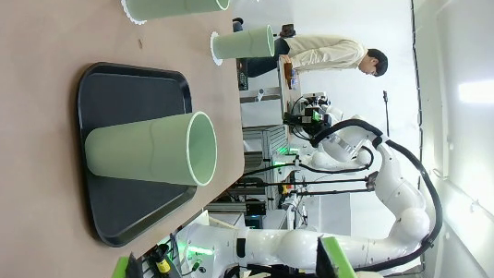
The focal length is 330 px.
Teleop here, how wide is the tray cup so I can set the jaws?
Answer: 7 centimetres
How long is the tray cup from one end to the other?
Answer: 17 centimetres
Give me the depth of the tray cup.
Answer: 36 centimetres
